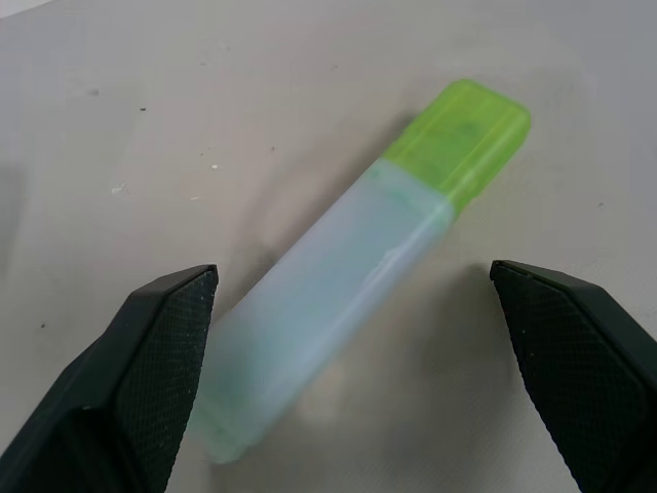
From the lens, pixel 352,118 is about 12.4 cm away.
Relative to the camera, pixel 467,194 sits at a depth of 9.9 cm.
From the lens, pixel 206,179 is about 12.4 cm away.
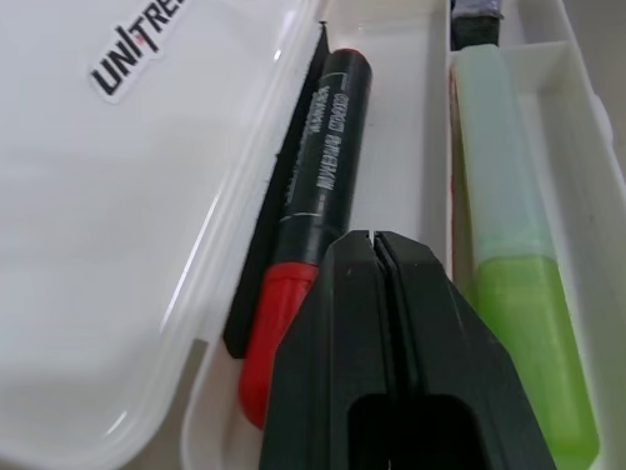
From the lens, pixel 261,223 is about 13.1 cm away.
Relative to the camera, pixel 63,149 sits at a depth of 10.4 cm.
From the lens, pixel 562,49 is about 14.8 cm away.
